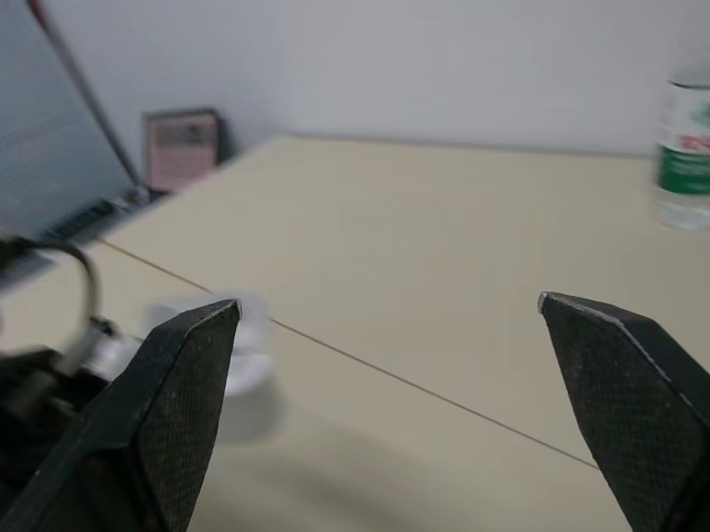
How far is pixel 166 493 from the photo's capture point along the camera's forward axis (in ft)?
0.210

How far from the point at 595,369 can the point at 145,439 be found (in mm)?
76

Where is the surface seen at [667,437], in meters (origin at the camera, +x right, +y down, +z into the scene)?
(0.046, 0.024, 0.062)

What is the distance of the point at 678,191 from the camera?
390mm

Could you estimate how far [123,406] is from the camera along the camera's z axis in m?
0.061

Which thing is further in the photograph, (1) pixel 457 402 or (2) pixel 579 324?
(1) pixel 457 402

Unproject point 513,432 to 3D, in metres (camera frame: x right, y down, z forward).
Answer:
(0.096, 0.098, 0.260)

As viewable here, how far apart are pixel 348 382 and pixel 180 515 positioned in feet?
0.847

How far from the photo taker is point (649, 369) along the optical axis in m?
0.065

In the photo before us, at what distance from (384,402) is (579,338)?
23.2 cm

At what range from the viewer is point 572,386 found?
0.287ft

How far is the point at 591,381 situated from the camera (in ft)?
0.264

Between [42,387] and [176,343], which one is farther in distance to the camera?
[42,387]

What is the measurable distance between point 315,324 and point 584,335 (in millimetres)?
310

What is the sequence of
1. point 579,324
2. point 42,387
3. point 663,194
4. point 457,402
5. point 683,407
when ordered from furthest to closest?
point 663,194, point 457,402, point 42,387, point 579,324, point 683,407

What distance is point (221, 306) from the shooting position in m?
0.096

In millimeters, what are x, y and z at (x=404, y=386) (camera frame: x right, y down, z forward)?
(36, 83, 309)

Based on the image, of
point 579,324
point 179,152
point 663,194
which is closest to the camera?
point 579,324

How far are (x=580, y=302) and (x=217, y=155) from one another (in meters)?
0.906

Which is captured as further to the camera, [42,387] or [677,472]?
[42,387]

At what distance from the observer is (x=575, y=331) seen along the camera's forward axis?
0.086 metres

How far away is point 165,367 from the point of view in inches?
2.63
